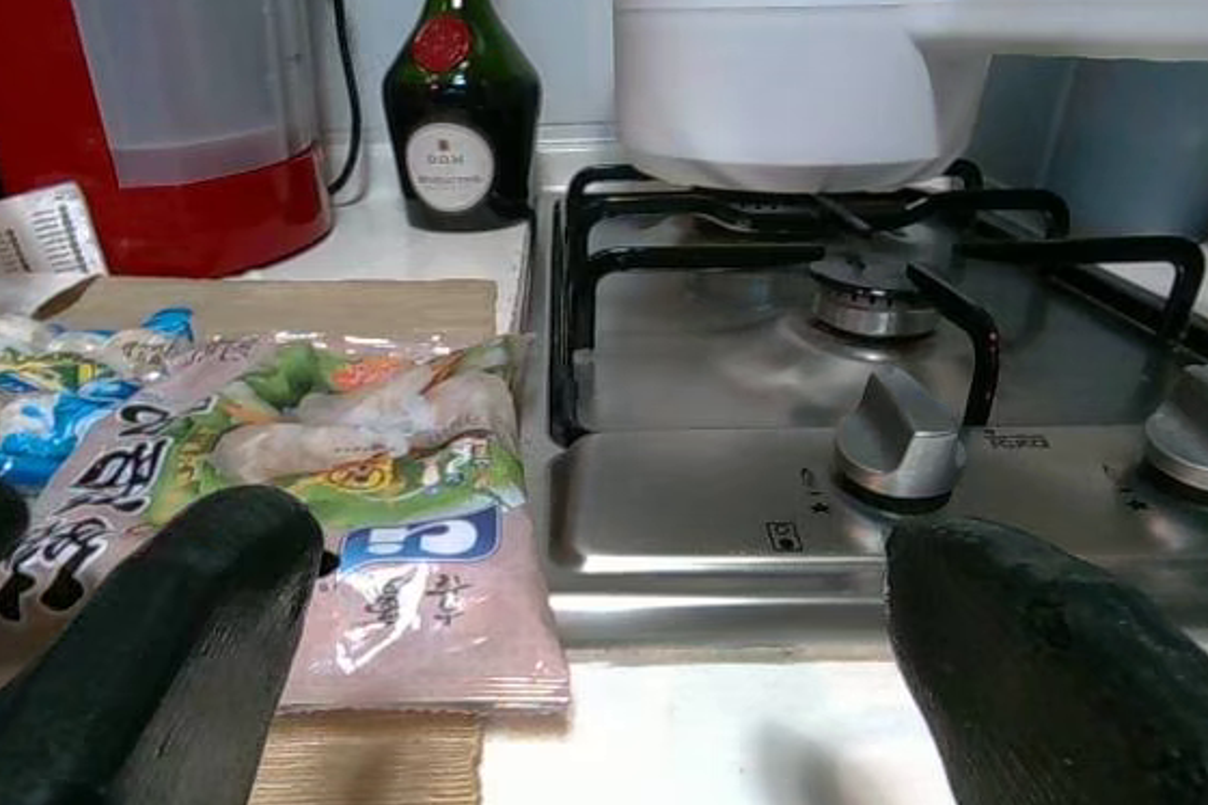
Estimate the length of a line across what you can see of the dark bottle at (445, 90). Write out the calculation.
Actual size ≈ 9.7 cm
Edges: (382, 90), (540, 90)
Apparent size = 540 − 382 = 158 px
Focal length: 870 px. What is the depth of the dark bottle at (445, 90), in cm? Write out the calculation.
Depth = focal length × actual size / apparent size = 870 × 9.7 / 158 = 53.4 cm
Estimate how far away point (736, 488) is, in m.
0.226
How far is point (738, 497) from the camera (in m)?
0.223
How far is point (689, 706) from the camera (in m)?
0.181
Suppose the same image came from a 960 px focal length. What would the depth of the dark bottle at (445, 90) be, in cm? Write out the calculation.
Depth = focal length × actual size / apparent size = 960 × 9.7 / 158 = 58.9 cm
